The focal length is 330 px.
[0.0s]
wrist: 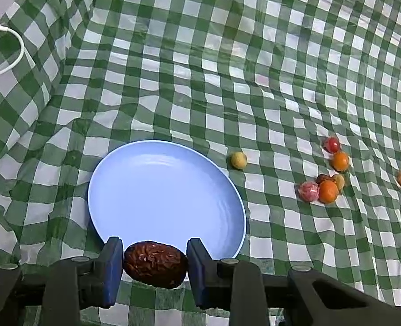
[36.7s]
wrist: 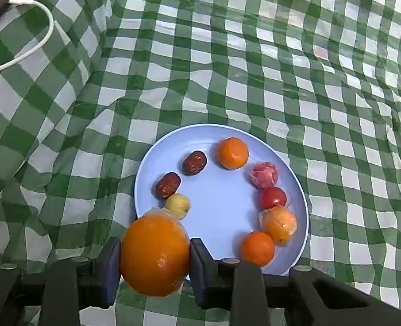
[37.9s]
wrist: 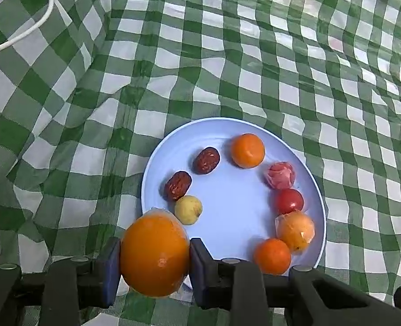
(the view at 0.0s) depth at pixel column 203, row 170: 45.3cm.
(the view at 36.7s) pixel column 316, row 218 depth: 39.0cm.
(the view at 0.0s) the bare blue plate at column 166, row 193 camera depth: 41.9cm.
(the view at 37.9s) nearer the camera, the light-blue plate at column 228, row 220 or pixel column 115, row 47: The light-blue plate at column 228, row 220.
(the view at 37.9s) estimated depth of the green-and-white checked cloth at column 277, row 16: 54.0cm.
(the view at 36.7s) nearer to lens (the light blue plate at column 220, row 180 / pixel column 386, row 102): The light blue plate at column 220, row 180.
